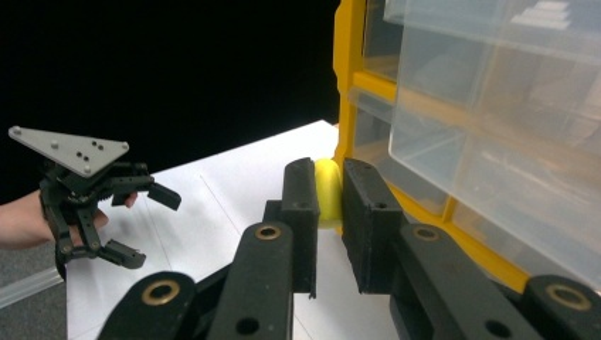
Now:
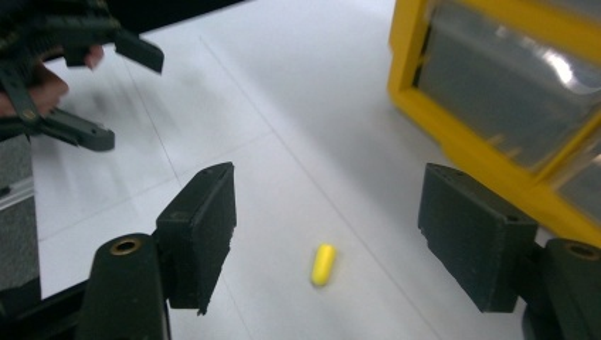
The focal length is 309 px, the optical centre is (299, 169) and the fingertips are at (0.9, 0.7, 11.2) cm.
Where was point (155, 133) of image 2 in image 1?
[165, 252]
